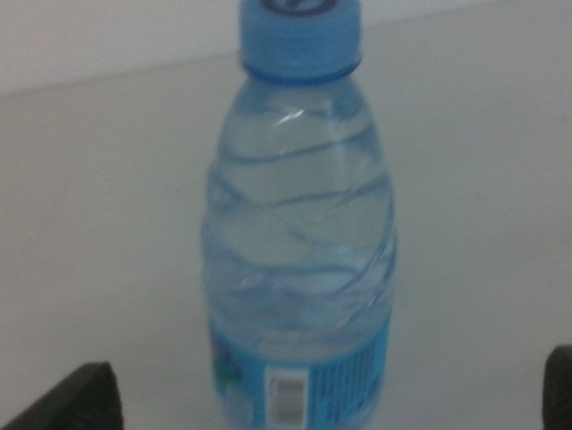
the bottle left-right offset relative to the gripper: 8 mm to the left
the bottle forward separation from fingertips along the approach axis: 89 mm
